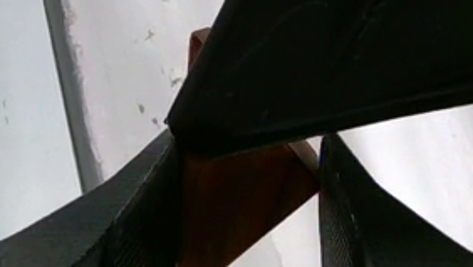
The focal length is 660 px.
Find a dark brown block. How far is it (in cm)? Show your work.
Position in the image: (237, 210)
Endpoints: (186, 157), (256, 242)
Size in pixels = sqrt((256 - 186)**2 + (242 - 157)**2) = 110 px
Physical size ~ 2.3 cm
Distance = focal length * physical size / size in pixels = 660 * 2.3 / 110 = 13.8 cm
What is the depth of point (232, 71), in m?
0.121
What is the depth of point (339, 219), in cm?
10.0
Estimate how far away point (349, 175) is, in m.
0.114
